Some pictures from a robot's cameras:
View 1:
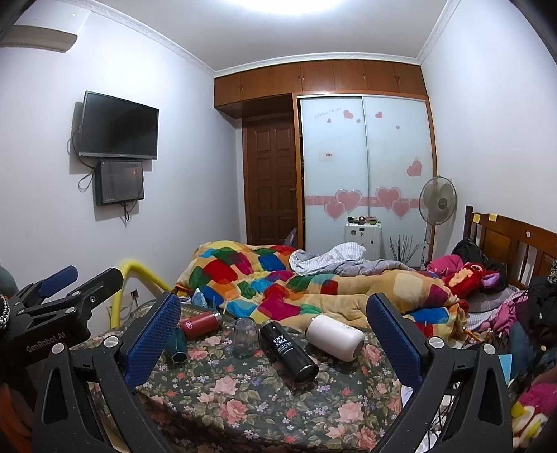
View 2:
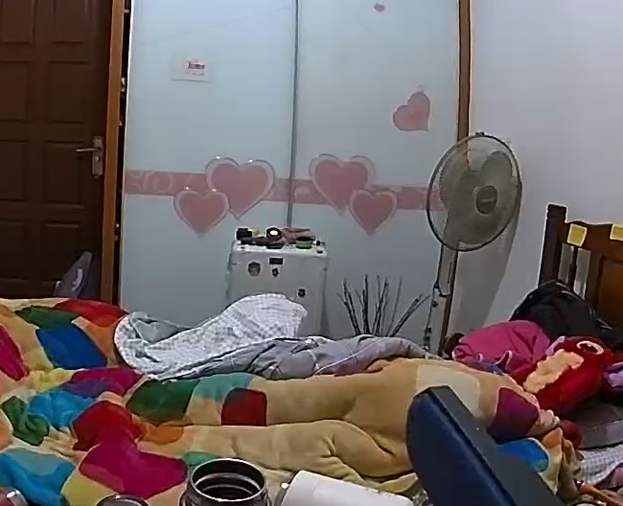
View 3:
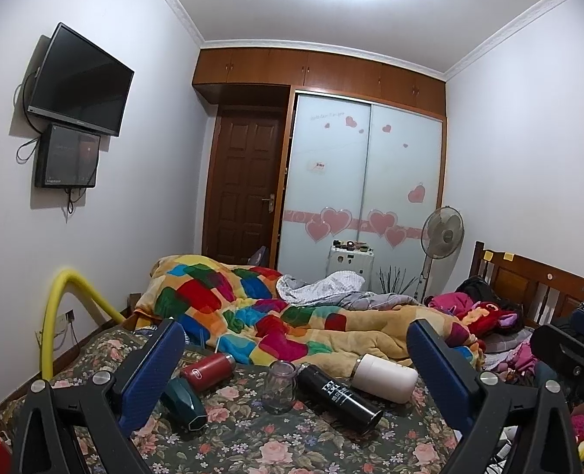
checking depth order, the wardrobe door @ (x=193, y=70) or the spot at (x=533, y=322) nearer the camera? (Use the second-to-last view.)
the spot at (x=533, y=322)
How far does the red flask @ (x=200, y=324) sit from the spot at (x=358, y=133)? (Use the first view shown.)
231 cm
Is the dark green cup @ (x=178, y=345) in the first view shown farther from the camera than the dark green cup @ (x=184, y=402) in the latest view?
yes
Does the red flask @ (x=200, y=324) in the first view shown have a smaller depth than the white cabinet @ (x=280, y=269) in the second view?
yes
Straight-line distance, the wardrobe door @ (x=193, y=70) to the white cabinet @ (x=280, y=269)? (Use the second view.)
91 cm
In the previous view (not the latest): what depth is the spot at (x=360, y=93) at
252 cm
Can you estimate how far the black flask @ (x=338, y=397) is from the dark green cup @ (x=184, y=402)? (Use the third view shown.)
28 cm
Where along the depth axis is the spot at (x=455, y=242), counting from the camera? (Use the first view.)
158 cm
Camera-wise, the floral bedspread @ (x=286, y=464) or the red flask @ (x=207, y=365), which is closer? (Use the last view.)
the floral bedspread
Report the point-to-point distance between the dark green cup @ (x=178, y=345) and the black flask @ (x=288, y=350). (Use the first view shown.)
28 cm
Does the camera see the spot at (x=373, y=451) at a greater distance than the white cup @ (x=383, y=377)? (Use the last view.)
no
